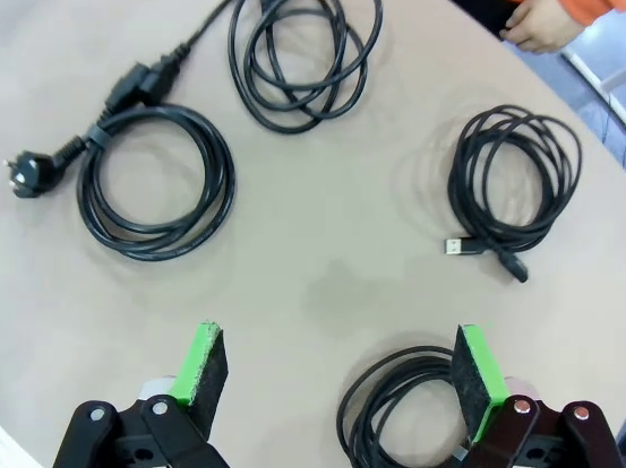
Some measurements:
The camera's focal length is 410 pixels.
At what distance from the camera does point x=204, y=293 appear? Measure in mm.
Around 302 mm.
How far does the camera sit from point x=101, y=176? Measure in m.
Approximately 0.301 m.
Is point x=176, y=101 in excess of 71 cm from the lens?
No
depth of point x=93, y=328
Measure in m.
About 0.287 m.
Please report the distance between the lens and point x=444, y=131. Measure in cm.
I'd say 34.5 cm.
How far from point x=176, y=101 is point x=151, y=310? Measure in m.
Close to 0.170 m.
